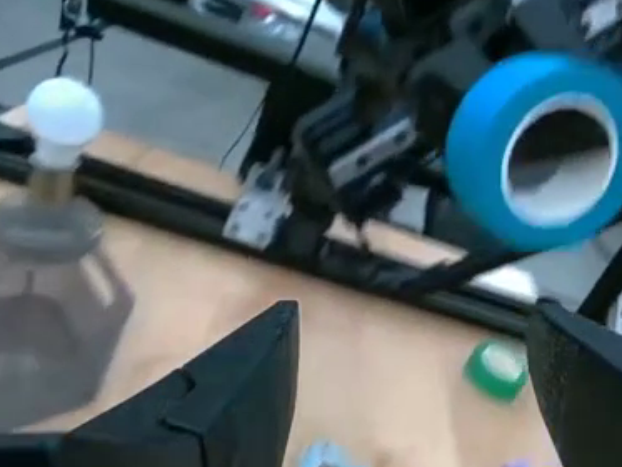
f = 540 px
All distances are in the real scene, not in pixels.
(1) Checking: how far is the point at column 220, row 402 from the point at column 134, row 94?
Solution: 295.8 cm
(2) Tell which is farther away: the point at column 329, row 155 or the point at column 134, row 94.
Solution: the point at column 134, row 94
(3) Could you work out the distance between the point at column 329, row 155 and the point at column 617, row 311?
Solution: 50.3 cm
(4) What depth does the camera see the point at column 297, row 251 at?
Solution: 59.5 cm
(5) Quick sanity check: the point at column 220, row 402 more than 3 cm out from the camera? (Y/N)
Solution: Y
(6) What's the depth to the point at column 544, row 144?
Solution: 17.8 cm
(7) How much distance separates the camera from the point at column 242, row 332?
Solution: 9.0 cm
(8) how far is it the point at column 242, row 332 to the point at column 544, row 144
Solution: 13.5 cm
